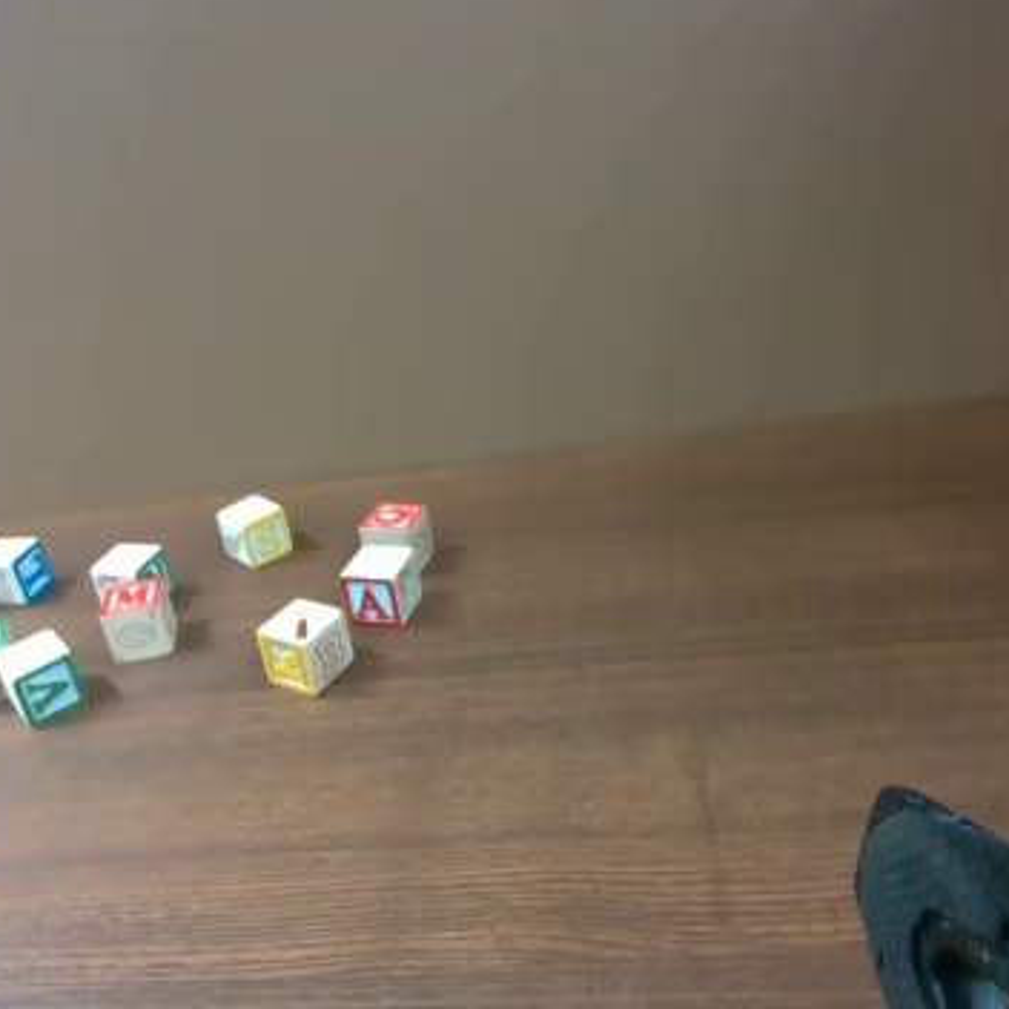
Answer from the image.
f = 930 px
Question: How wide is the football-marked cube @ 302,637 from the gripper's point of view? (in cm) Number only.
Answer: 4.7

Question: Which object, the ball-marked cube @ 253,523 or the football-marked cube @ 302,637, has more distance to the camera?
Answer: ball-marked cube

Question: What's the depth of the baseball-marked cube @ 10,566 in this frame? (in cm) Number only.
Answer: 53.9

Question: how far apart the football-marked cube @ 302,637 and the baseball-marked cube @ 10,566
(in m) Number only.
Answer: 0.221

